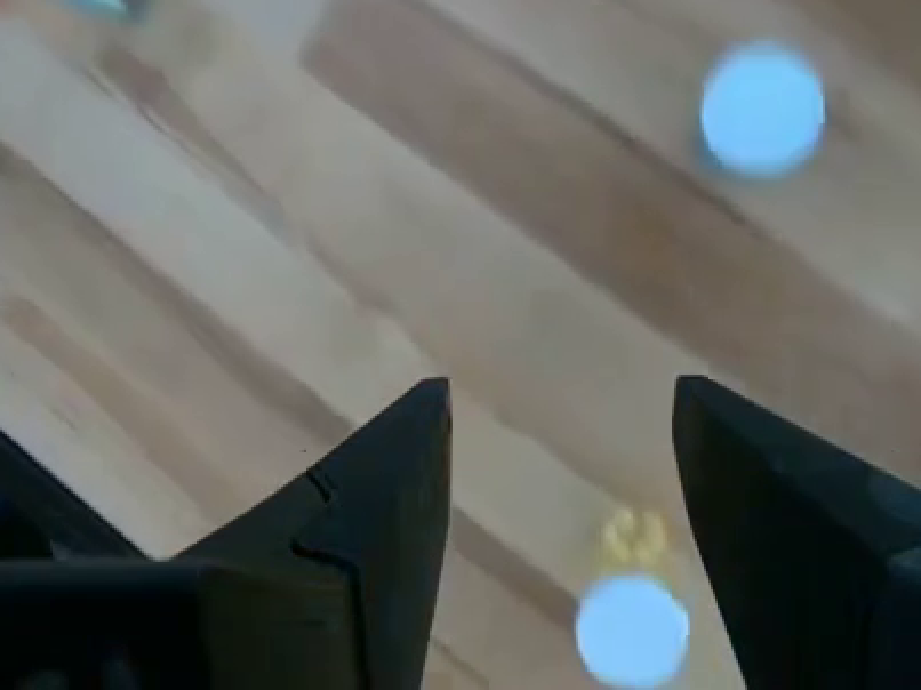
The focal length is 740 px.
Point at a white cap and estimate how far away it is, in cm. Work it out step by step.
Pixel: (634, 624)
Endpoints: (577, 631), (689, 631)
Size in the image = 689 − 577 = 112 px
True size ≈ 2.9 cm
Distance = focal length × true size ÷ size in the image = 740 × 2.9 ÷ 112 = 19.2 cm
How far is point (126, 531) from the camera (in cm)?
27.8
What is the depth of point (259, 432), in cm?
26.4
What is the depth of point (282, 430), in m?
0.262
